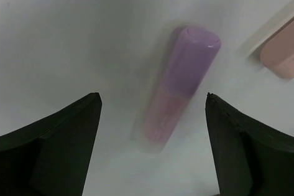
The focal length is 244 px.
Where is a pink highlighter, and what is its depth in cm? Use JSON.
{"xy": [180, 87], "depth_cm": 14.8}
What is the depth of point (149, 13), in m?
0.134
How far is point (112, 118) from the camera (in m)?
0.188
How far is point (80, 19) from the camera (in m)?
0.134
